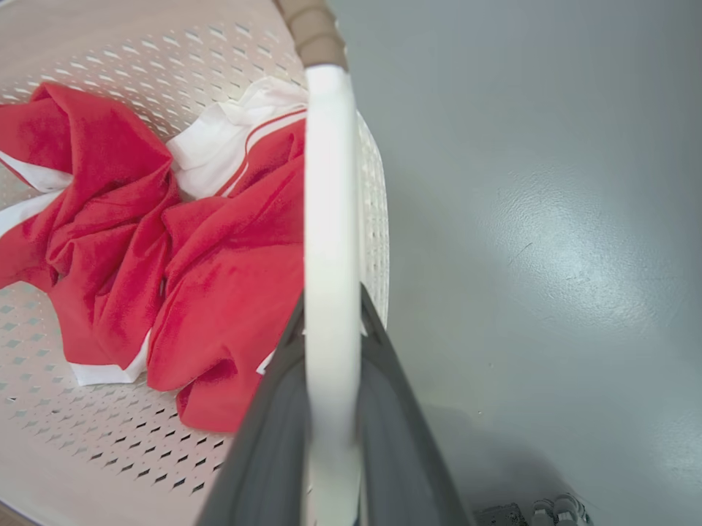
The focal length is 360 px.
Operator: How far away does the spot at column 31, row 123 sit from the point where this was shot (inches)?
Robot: Roughly 6.8 in from the viewpoint.
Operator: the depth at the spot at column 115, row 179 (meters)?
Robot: That's 0.193 m.
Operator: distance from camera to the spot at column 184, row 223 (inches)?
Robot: Its depth is about 8.1 in.
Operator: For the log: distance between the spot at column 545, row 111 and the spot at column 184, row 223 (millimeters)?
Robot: Somewhere around 281 mm.
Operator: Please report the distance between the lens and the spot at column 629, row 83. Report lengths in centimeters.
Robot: That's 28.9 cm.
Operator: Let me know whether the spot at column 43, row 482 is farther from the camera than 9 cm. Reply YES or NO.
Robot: YES
